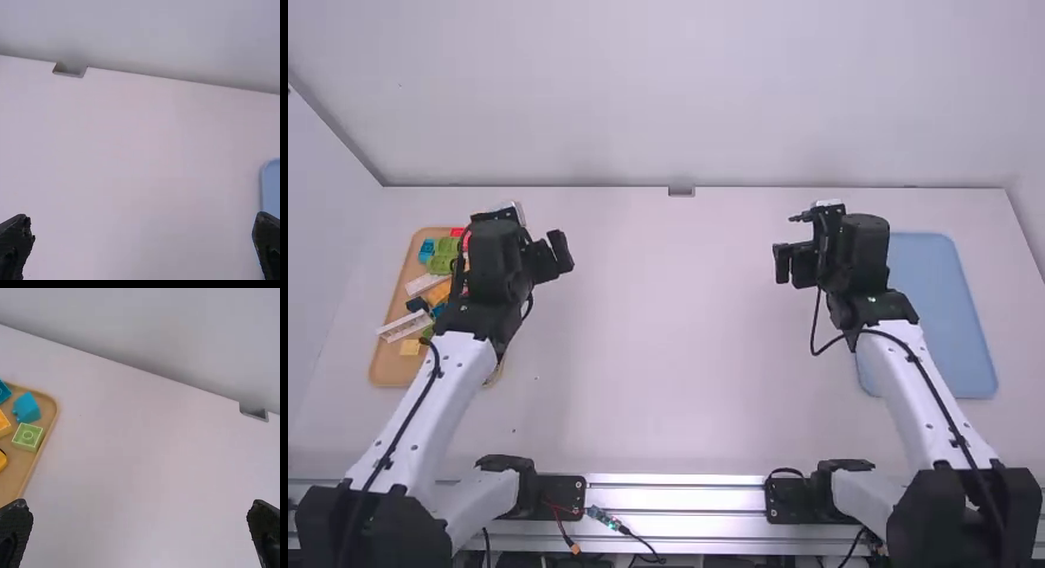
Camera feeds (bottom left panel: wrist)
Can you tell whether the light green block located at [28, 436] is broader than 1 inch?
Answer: Yep
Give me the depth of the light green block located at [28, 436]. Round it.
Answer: 32 centimetres
